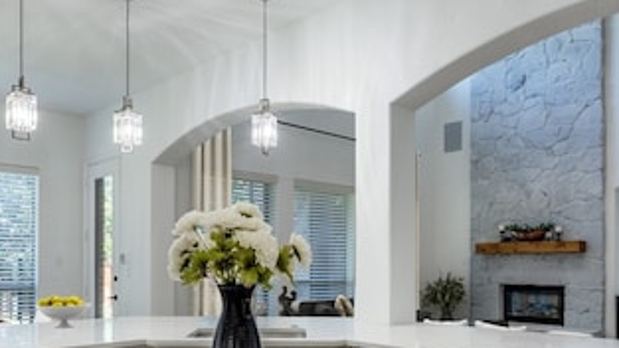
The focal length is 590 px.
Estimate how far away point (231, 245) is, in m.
1.59
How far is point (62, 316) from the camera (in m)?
3.71
